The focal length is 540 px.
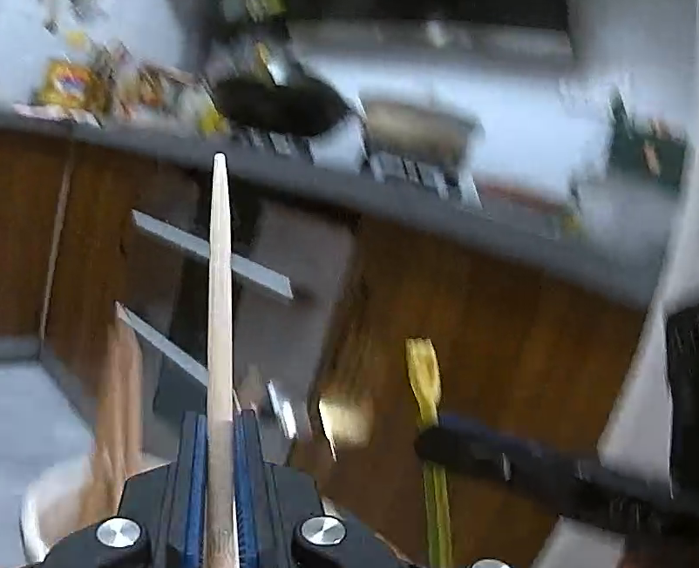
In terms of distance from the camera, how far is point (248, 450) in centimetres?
10.5

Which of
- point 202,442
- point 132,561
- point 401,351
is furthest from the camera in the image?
point 401,351

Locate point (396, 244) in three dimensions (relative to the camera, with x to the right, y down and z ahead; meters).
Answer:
(0.064, -0.053, 0.721)

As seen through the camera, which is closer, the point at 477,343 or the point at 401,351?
the point at 477,343

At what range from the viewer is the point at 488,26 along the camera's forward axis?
1.148 m

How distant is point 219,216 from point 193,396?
2.894 feet

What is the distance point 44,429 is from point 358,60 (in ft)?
4.403

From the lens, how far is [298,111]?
1.169 meters

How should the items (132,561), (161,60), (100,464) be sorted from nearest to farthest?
(132,561) < (100,464) < (161,60)

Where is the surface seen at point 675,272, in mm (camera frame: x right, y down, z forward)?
(293, -12, 411)

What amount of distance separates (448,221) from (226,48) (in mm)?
1454

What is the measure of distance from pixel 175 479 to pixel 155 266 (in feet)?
3.452

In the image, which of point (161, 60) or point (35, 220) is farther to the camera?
point (161, 60)

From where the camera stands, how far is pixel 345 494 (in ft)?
2.451

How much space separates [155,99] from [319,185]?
4.071 feet

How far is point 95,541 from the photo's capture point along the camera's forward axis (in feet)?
0.227

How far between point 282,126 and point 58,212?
74.2 centimetres

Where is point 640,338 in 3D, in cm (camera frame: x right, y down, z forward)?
(32.0, 5.4, 51.8)

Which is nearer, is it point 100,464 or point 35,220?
point 100,464

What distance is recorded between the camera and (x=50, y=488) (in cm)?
16.6

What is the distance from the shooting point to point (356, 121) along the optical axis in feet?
4.133

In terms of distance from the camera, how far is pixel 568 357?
1.871 feet

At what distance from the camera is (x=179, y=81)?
4.179 ft
